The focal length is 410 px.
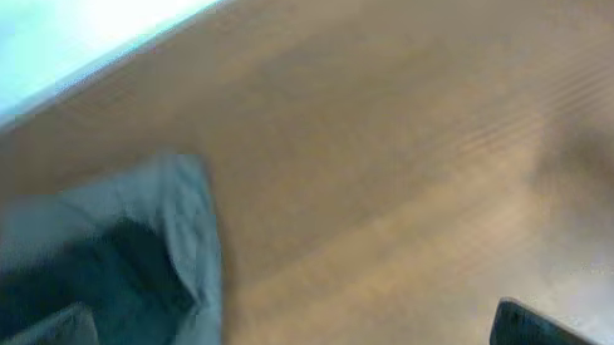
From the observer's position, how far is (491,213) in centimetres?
45.5

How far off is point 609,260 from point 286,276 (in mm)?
340

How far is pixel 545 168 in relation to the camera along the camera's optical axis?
0.460 meters

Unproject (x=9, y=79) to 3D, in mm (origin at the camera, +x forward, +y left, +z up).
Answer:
(588, 438, 137)

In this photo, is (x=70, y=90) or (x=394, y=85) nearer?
(x=394, y=85)

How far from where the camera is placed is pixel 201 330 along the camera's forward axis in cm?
42.8

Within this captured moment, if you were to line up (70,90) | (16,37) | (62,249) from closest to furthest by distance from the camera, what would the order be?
1. (62,249)
2. (16,37)
3. (70,90)

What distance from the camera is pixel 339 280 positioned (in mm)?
462

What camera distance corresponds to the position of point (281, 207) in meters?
0.503

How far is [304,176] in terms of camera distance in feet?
1.673

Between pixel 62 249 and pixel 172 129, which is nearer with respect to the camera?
pixel 62 249

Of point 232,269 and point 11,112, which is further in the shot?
point 11,112

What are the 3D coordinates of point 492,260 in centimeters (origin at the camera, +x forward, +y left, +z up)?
(44.0, -20.0, -9.5)

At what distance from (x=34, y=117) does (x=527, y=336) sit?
730 millimetres

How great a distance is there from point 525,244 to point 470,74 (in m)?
0.214

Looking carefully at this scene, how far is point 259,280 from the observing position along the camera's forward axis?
479 millimetres

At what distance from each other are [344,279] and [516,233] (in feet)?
0.635

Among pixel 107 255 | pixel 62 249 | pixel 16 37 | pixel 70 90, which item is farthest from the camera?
pixel 70 90

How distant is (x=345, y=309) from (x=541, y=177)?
263 millimetres

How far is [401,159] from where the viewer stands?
19.45 inches

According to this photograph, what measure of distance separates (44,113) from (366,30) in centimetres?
50.4

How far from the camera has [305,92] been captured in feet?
1.800

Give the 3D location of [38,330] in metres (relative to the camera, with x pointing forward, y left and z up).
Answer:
(0.075, 0.051, -0.030)
